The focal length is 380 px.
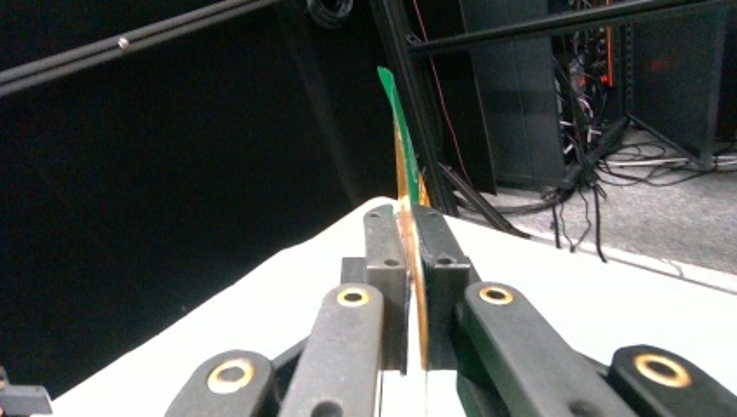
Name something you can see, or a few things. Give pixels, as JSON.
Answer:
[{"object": "thin packet", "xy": [400, 139]}]

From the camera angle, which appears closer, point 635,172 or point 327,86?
point 327,86

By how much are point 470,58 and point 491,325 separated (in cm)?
160.0

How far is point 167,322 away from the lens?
1148 mm

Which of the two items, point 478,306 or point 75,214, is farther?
point 75,214

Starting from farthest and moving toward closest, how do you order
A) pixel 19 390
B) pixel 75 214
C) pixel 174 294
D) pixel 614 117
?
pixel 614 117, pixel 174 294, pixel 75 214, pixel 19 390

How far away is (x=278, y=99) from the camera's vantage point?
1228 mm

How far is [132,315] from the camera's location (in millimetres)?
1087

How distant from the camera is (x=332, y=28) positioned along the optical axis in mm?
1299

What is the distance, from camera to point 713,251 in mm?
1138

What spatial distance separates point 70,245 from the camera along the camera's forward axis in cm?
96.5

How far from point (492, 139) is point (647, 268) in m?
0.78

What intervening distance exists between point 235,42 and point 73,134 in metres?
0.49

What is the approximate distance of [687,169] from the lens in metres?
1.50

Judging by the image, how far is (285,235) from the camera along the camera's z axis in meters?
1.34

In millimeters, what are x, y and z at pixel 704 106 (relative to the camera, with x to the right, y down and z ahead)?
(1164, -350, 1297)

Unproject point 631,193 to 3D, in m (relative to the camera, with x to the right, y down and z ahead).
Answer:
(1.038, -0.056, 1.475)

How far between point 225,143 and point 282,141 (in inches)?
7.50
